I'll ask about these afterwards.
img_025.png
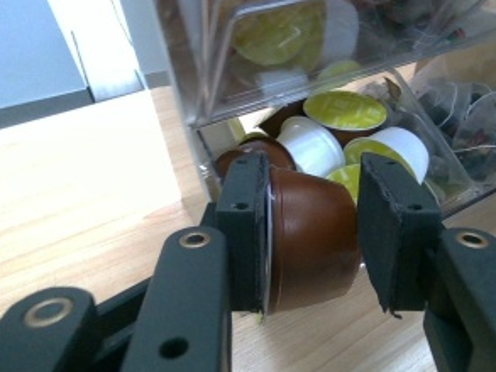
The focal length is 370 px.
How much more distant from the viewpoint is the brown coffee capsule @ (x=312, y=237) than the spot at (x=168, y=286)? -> Close to 36 mm.
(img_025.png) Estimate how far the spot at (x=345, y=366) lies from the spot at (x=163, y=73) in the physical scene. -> I get 184 mm.
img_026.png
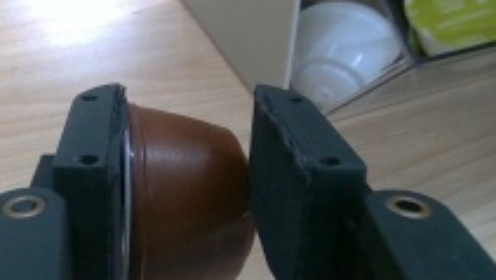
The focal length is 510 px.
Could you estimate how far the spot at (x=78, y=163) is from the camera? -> 77 mm from the camera.
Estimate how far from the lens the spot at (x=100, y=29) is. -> Roughly 288 mm.
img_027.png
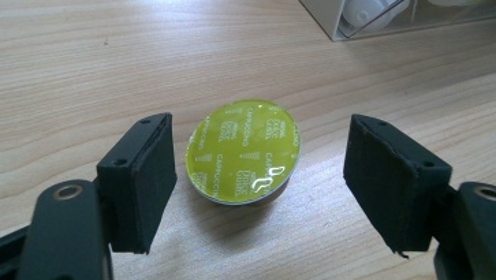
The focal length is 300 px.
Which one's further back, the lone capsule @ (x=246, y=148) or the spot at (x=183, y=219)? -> I think the spot at (x=183, y=219).
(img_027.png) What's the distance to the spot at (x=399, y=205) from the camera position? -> Approximately 80 mm.
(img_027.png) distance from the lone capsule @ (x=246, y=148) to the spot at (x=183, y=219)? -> roughly 53 mm
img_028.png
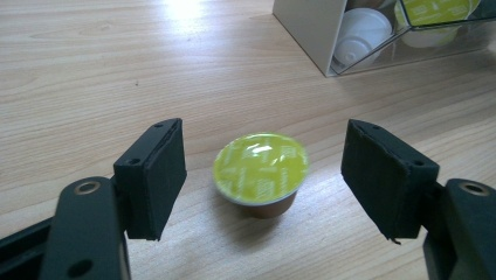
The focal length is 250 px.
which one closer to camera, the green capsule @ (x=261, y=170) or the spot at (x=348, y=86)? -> The closer one is the green capsule @ (x=261, y=170).
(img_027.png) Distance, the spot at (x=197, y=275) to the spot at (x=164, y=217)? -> My estimate is 31 mm.
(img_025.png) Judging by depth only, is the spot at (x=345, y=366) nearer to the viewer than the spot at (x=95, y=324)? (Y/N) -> N
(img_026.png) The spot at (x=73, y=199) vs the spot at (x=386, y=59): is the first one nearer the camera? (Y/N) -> Y
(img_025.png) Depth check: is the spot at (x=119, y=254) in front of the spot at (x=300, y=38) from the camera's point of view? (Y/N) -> N
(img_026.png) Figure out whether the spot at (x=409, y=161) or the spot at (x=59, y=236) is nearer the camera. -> the spot at (x=59, y=236)
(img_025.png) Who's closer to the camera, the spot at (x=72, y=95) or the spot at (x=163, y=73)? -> The spot at (x=163, y=73), it seems.
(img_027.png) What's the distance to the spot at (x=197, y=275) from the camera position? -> 132 mm or so.
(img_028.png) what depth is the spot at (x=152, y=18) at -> Close to 271 mm.
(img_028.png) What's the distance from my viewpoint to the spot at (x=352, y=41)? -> Roughly 225 mm from the viewpoint.
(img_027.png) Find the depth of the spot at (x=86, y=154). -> It's about 157 mm away.
